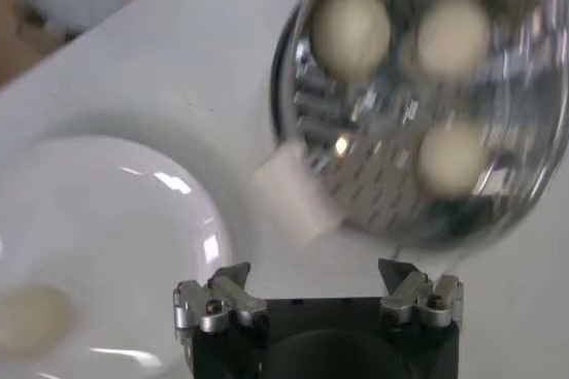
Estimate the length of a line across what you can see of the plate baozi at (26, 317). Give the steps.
Real size ≈ 8.7 cm
Edge pixels: (13, 290), (43, 351)
Size in the image = √((43 - 13)² + (351 - 290)²) = 68 px
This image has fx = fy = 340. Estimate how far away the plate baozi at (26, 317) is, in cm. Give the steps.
Depth = focal length × real size / size in the image = 340 × 8.7 / 68 = 43.5 cm
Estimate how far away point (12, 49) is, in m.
0.99
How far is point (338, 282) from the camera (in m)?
0.53
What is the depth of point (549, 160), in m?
0.35
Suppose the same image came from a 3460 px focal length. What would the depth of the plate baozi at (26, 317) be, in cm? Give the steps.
Depth = focal length × real size / size in the image = 3460 × 8.7 / 68 = 442.7 cm
